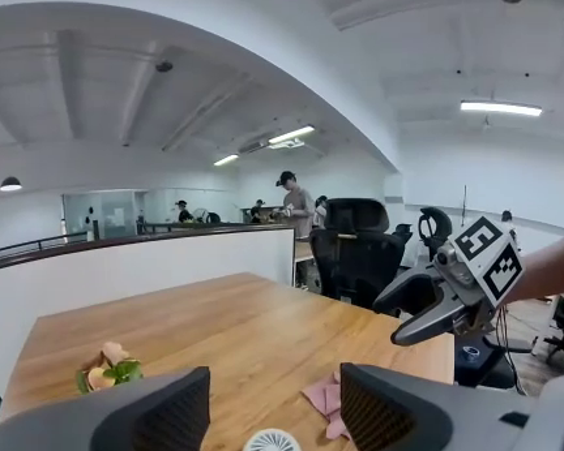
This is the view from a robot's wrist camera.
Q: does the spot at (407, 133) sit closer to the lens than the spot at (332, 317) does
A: no
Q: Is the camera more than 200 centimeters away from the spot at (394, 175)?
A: yes
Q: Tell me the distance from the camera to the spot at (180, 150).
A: 573 centimeters
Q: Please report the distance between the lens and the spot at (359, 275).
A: 99 centimeters
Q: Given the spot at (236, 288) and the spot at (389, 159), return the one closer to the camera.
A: the spot at (236, 288)
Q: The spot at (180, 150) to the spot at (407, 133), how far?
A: 598 centimeters
